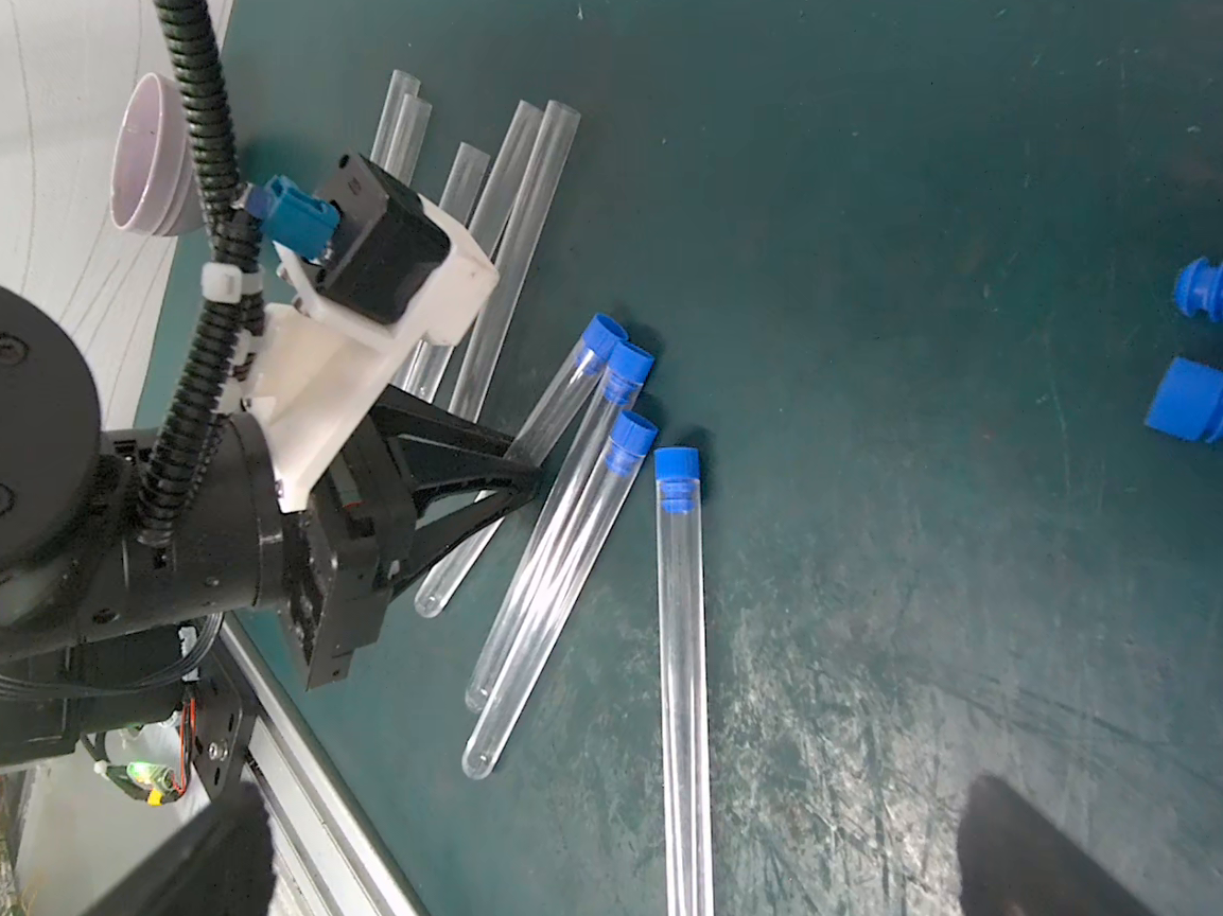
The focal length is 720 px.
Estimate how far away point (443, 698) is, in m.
0.33
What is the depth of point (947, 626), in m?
0.20
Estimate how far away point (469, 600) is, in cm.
32.9
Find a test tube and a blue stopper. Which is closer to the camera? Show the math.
Test tube: at (632, 432), depth ≈ 26.6 cm
Blue stopper: at (1206, 410), depth ≈ 15.7 cm
Depths: 15.7 < 26.6
Closer: blue stopper
